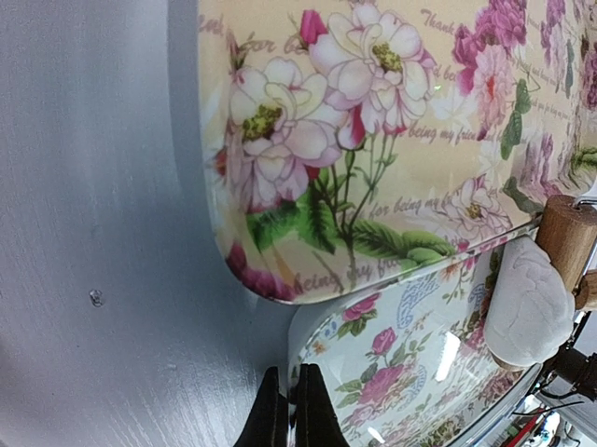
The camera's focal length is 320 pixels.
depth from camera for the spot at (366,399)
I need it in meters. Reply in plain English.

Looking through the camera, the spot at (366,399) is about 0.125 meters away.

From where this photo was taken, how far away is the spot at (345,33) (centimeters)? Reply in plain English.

Measured from the camera, the spot at (345,33) is 6.7 centimeters away.

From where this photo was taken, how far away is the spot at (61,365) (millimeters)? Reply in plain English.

The range from the camera to the spot at (61,365) is 66 millimeters.

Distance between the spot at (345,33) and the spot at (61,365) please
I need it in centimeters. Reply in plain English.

In the real scene, the spot at (345,33) and the spot at (61,365) are separated by 11.5 centimeters, point to point.

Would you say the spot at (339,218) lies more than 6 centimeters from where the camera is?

Yep.

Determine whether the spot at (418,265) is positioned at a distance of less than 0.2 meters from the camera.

Yep.

